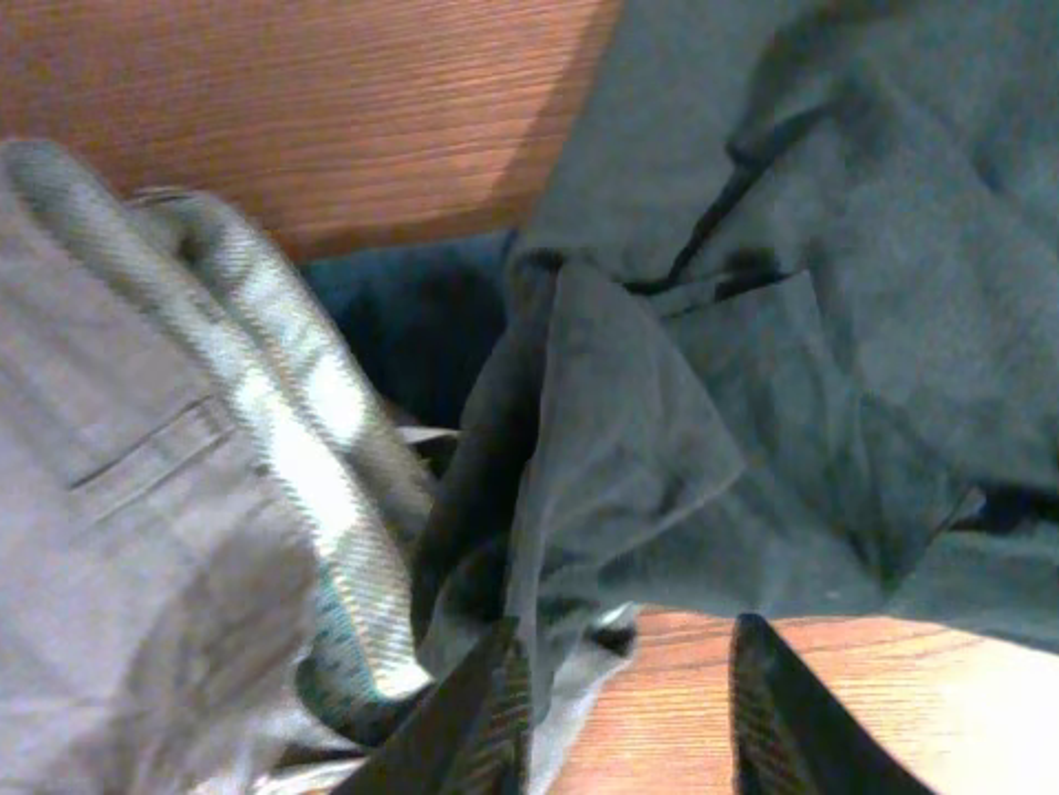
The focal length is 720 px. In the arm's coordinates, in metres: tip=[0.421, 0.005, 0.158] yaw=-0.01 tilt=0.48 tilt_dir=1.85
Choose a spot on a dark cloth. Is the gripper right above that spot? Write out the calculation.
Dark cloth: pixel (910, 374)
Spot straight below the gripper: (694, 503)
Offset right in the image ≈ 0.072 m
Offset up in the image ≈ 0.043 m
Image right, in the arm's axes = (cos(yaw), sin(yaw)) = (cos(-0.01), sin(-0.01)) = (1.000, -0.010)
Image up, in the arm's axes = (-sin(yaw), cos(yaw)) = (0.010, 1.000)
Move = offset right * image right + offset up * image up = 0.072 * (1.000, -0.010) + 0.043 * (0.010, 1.000) = (0.072, 0.042) m
New position = tip + move = (0.421, 0.005) + (0.072, 0.042) = (0.493, 0.047) m
Distance to move = sqrt(0.072^2 + 0.042^2) = 0.083 m
Lined up (within 0.02 m)? 0.083 >= 0.02, so no
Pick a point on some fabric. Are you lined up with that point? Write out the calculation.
Fabric: pixel (179, 475)
Spot straight below the gripper: (694, 503)
Offset right in the image ≈ -0.139 m
Offset up in the image ≈ 0.012 m
Image right, in the arm's axes = (cos(yaw), sin(yaw)) = (cos(-0.01), sin(-0.01)) = (1.000, -0.010)
Image up, in the arm's axes = (-sin(yaw), cos(yaw)) = (0.010, 1.000)
Move = offset right * image right + offset up * image up = -0.139 * (1.000, -0.010) + 0.012 * (0.010, 1.000) = (-0.139, 0.013) m
New position = tip + move = (0.421, 0.005) + (-0.139, 0.013) = (0.282, 0.018) m
Distance to move = sqrt((-0.139)^2 + 0.013^2) = 0.140 m
Lined up (within 0.02 m)? 0.140 >= 0.02, so no
